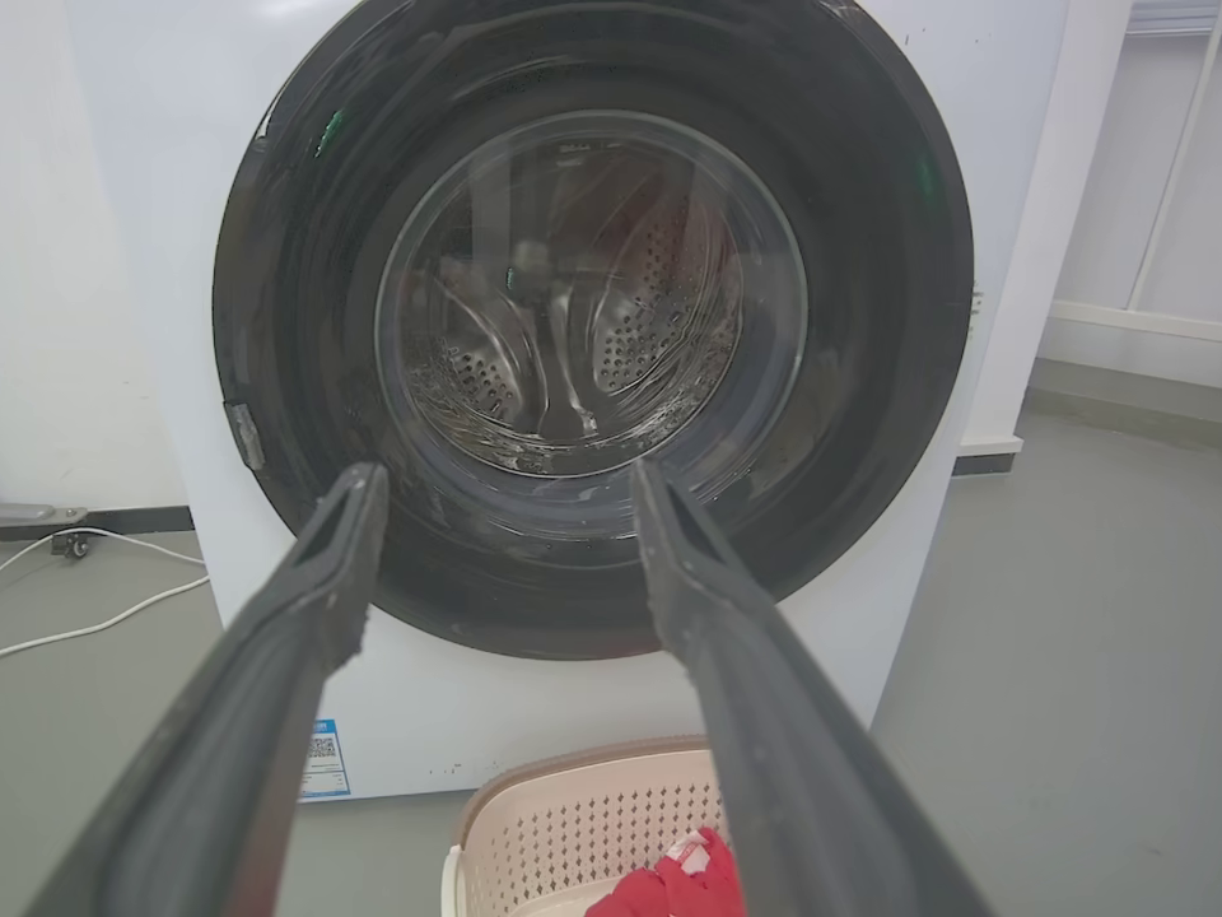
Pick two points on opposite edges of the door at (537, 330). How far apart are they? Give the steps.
Actual span ≈ 48.9 cm
Endpoints: (213, 330), (968, 330)
Apparent span = 968 - 213 = 755 px
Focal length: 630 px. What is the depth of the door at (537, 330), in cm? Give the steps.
Distance from the camera = focal length × actual span / apparent span = 630 × 48.9 / 755 = 40.8 cm
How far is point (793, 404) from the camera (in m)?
0.459
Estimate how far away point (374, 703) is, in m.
0.568
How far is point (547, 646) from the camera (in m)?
0.504
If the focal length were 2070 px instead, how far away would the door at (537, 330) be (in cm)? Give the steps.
Distance from the camera = focal length × actual span / apparent span = 2070 × 48.9 / 755 = 134.1 cm
